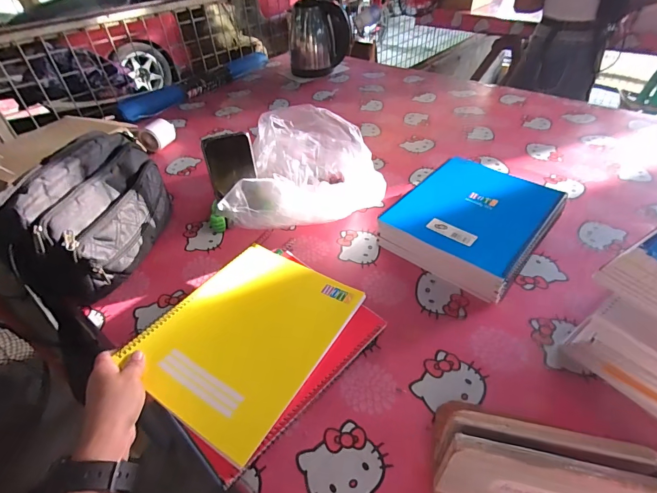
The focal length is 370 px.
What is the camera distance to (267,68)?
1.34 metres

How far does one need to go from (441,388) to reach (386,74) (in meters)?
1.11

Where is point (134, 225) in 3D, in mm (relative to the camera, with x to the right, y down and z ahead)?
(-298, -32, 563)

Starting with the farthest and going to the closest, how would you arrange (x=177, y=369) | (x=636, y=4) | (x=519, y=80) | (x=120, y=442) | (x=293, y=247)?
1. (x=519, y=80)
2. (x=636, y=4)
3. (x=293, y=247)
4. (x=177, y=369)
5. (x=120, y=442)

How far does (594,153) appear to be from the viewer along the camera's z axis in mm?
814

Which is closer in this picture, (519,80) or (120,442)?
(120,442)

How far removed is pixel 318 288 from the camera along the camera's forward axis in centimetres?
51.5

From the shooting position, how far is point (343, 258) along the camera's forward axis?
1.975 ft

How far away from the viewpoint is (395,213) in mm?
580

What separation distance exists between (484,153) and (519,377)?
1.786 ft

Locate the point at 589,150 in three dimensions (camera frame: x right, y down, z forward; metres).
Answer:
(0.585, -0.214, 0.823)

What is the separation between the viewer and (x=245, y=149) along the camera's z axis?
1.972 feet

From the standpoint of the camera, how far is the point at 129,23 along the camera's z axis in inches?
42.00

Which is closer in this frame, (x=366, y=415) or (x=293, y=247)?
(x=366, y=415)

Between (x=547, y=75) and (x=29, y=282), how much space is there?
5.943 ft

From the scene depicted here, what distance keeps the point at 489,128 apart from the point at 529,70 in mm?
906

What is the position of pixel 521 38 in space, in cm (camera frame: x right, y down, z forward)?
(92.9, -100.3, 177.2)

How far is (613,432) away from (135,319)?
0.60 m

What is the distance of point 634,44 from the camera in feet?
5.01

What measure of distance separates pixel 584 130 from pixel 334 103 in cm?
64.5

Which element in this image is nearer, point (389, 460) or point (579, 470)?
point (579, 470)

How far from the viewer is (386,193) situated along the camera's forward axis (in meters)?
0.71

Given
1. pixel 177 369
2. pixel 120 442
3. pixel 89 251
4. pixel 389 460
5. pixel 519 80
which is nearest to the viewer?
pixel 120 442
